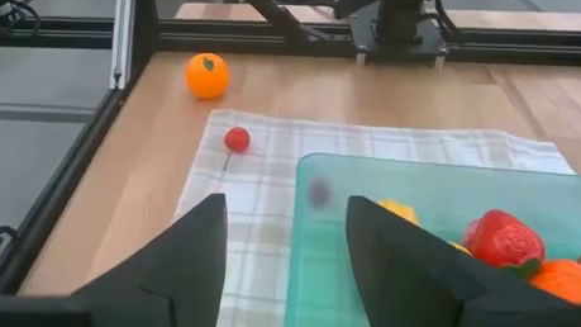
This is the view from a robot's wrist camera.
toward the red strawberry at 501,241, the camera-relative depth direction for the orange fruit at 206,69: closer
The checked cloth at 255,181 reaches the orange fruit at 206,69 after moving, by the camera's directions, 5.5 cm left, 12.4 cm up and 8.4 cm forward.
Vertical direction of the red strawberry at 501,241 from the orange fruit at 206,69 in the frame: down
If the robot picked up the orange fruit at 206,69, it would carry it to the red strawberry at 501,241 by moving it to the right in the frame.
